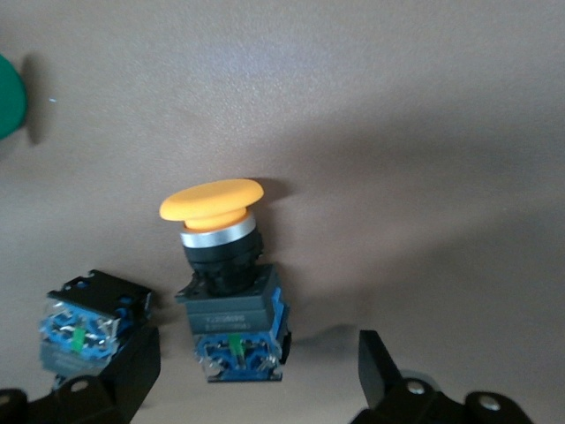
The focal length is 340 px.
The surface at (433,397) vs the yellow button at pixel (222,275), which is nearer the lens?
surface at (433,397)
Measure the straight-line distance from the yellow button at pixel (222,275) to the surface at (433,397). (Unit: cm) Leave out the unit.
8
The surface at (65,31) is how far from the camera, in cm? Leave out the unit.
14
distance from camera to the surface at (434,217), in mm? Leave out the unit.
137
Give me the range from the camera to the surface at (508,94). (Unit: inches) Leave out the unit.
5
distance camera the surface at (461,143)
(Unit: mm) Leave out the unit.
128
